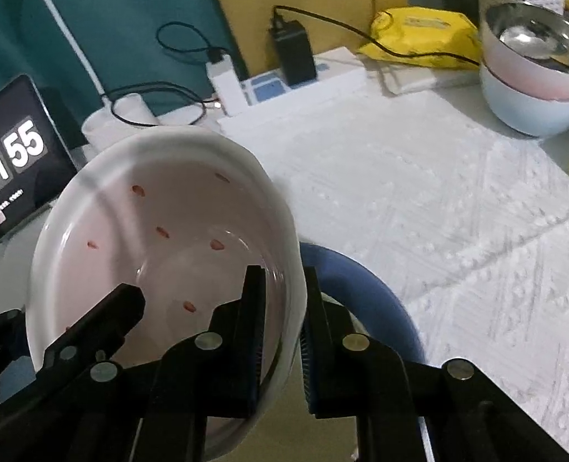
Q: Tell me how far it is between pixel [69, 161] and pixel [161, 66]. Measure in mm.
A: 179 mm
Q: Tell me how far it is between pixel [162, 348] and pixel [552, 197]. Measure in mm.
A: 314 mm
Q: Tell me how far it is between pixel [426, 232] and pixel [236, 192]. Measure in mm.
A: 189 mm
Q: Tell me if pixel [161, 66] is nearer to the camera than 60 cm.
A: Yep
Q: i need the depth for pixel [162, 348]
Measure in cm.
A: 14.3 cm
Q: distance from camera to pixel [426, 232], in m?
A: 0.261 m
